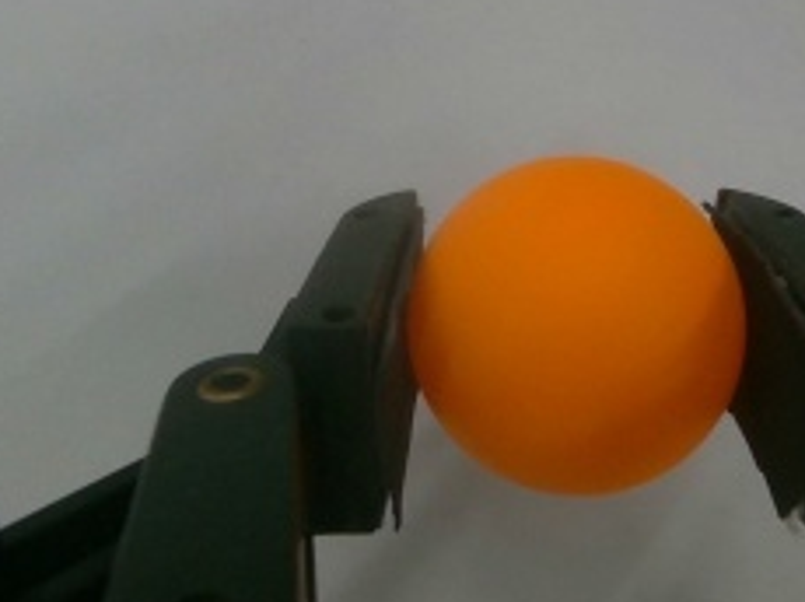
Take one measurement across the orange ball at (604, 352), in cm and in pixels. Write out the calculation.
Real size ≈ 3.3 cm
Edges: (458, 206), (696, 444)
Apparent size = √((696 − 458)² + (444 − 206)²) = 337 px
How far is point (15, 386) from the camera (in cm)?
12.7
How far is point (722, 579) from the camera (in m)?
0.128
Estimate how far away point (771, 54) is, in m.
0.187
